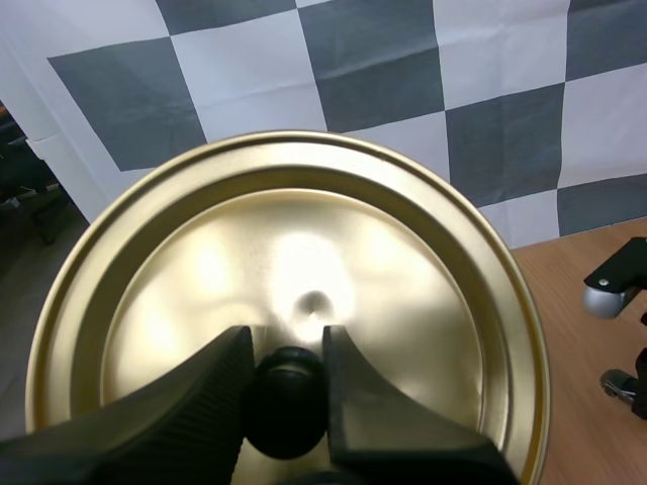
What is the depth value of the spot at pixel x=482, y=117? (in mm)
Roughly 523 mm.
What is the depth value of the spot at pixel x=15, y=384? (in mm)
Roughly 1587 mm.
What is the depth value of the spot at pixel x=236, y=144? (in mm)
Roughly 153 mm.
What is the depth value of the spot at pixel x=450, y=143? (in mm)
Roughly 538 mm.
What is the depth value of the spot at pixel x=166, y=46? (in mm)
Roughly 452 mm.
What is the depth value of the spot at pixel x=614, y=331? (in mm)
Roughly 470 mm.
